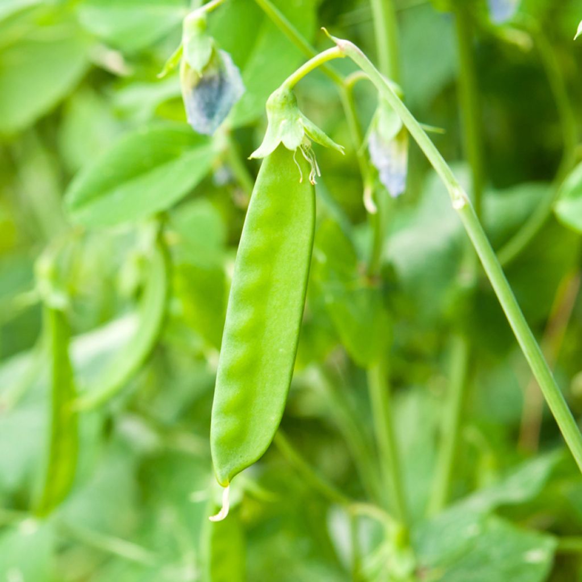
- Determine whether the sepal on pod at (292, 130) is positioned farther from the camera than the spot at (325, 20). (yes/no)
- No
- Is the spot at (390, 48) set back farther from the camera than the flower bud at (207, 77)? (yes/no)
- Yes
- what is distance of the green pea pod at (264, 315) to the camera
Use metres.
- 0.245 meters
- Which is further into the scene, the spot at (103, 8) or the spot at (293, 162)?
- The spot at (103, 8)
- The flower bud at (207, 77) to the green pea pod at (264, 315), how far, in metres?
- 0.062 meters
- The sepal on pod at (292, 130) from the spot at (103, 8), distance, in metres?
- 0.132 meters
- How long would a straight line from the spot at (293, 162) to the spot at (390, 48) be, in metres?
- 0.079 meters
